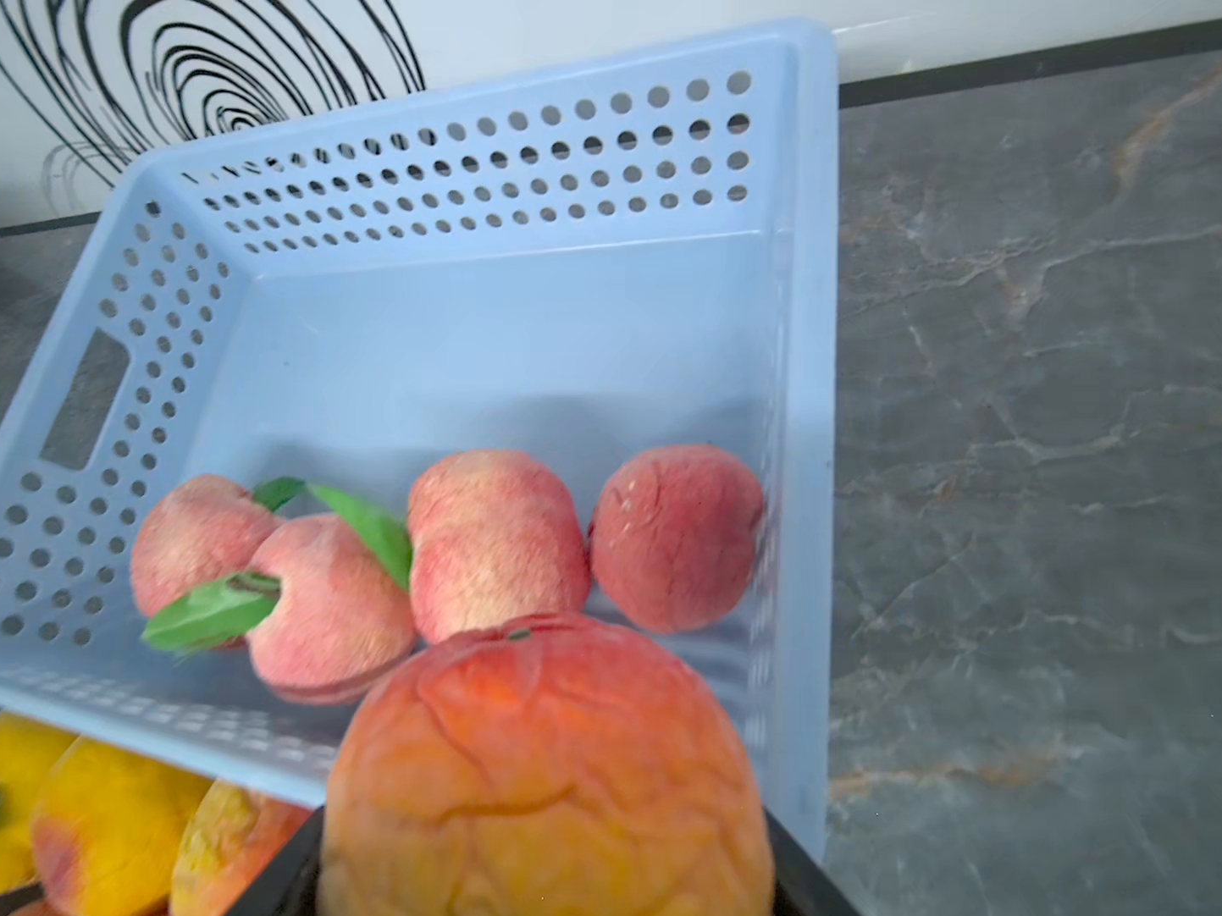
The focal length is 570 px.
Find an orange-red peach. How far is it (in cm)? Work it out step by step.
Position in the image: (498, 565)
Endpoints: (414, 555), (576, 518)
Span in the image = √((576 - 414)² + (555 - 518)²) = 166 px
Actual span ≈ 5.5 cm
Depth = focal length × actual span / span in the image = 570 × 5.5 / 166 = 18.9 cm
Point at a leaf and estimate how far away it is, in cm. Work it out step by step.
Position in the image: (221, 608)
Endpoints: (200, 586), (224, 643)
Span in the image = √((224 - 200)² + (643 - 586)²) = 62 px
Actual span ≈ 2.1 cm
Depth = focal length × actual span / span in the image = 570 × 2.1 / 62 = 19.3 cm
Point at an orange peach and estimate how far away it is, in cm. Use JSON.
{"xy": [549, 852], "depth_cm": 6.1}
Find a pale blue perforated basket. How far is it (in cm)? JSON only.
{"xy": [532, 262], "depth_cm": 29.8}
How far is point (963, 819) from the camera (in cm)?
17.7
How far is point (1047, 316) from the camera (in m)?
0.217
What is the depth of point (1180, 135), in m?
0.224
